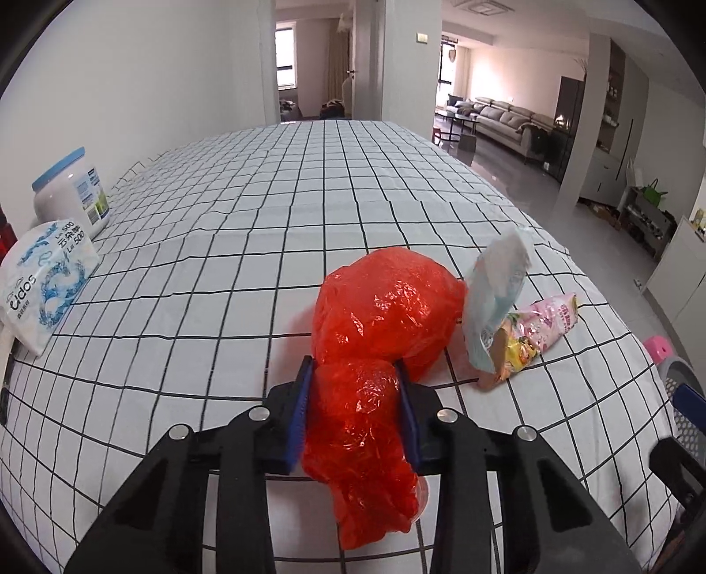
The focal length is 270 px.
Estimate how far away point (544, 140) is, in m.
2.882
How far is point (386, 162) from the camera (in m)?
0.432
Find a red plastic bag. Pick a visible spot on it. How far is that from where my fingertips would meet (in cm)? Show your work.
Where the fingertips would meet: at (352, 366), depth ≈ 13.1 cm
Red plastic bag: at (393, 305), depth ≈ 11.2 cm
Ahead = object depth - fingertip depth = 11.2 - 13.1 = -1.9 cm
Right of the fingertips ≈ 1.7 cm
Down from the fingertips ≈ -3.1 cm
Straight-line distance = √(ahead² + right² + down²) = √((-1.9)² + 1.7² + (-3.1)²) = 4.0 cm
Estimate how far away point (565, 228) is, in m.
1.890
